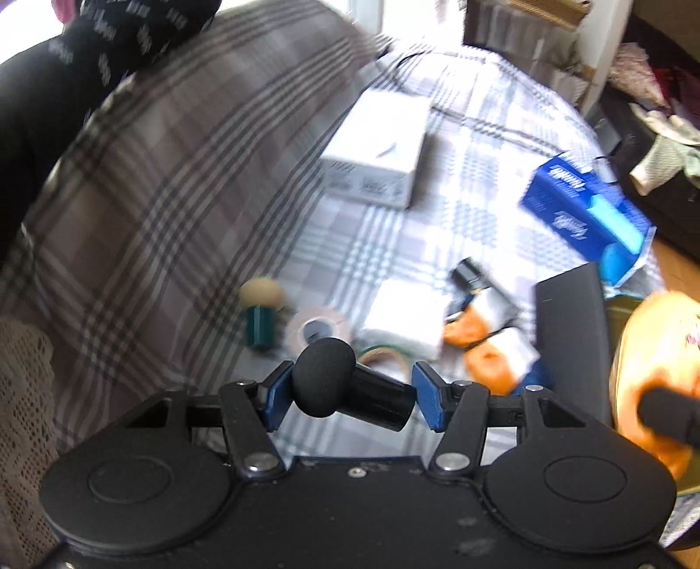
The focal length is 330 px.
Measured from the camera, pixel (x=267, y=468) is 0.058m away.
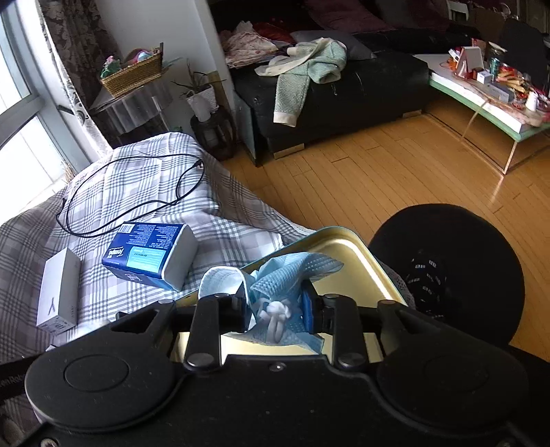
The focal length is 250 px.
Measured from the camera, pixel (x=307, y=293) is 0.112m away.
